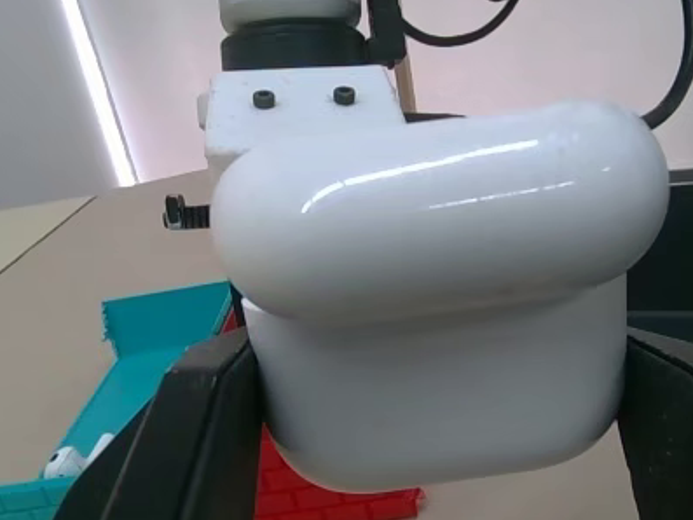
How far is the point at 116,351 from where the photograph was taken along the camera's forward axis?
1.133 feet

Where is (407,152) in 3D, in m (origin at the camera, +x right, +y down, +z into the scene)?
(0.007, -0.012, 0.075)

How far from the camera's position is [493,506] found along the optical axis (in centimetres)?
20.1

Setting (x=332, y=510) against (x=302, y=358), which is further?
(x=332, y=510)

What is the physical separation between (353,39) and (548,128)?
0.153 metres

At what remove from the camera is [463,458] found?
0.295 feet

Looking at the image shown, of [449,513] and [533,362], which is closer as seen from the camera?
[533,362]

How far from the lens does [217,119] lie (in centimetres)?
15.2

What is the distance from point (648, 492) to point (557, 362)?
0.020 m

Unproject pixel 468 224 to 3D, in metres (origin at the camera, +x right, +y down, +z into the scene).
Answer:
(0.013, -0.004, 0.072)

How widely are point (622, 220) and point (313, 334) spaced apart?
3.9 cm

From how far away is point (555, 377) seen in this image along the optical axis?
0.282 ft

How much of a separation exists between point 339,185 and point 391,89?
9.8 cm

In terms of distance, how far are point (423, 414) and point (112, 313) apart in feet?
0.927

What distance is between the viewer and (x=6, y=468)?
0.273 metres

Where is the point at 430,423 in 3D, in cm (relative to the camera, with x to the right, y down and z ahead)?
(1.1, 2.2, 8.8)

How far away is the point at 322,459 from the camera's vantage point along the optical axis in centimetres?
9.1

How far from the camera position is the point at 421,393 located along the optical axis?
8.7 cm

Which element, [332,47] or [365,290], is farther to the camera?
[332,47]

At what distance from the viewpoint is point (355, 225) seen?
7.3 centimetres

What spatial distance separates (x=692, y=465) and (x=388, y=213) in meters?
0.043
